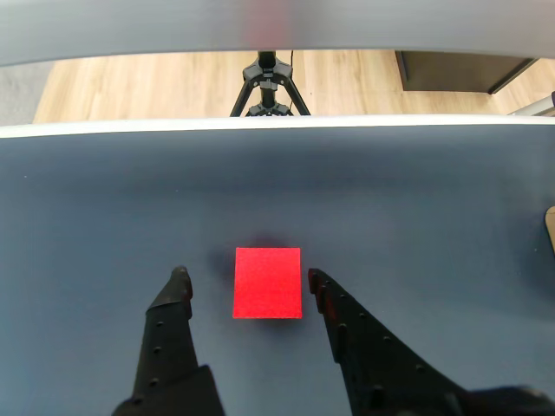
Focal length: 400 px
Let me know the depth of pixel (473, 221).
7.5 inches
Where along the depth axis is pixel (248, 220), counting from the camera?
7.6 inches
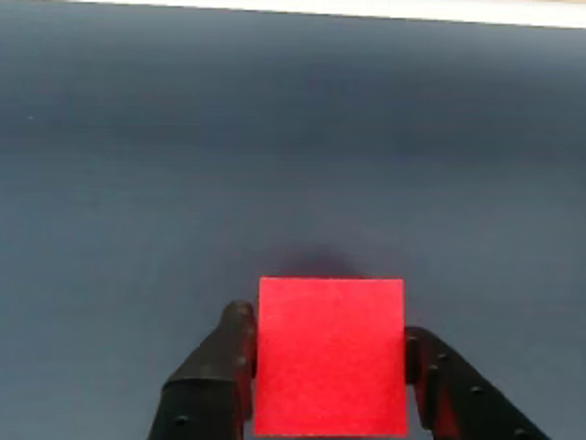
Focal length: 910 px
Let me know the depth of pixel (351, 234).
8.2 inches
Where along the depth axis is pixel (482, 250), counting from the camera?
8.2 inches
